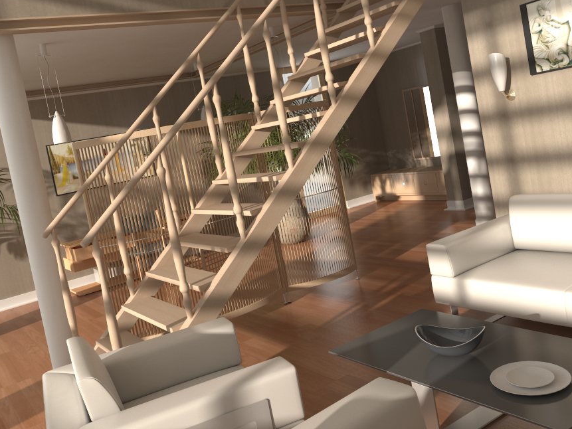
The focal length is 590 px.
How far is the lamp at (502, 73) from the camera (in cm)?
421.5
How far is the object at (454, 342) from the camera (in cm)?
270.2
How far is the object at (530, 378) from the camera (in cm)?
231.6
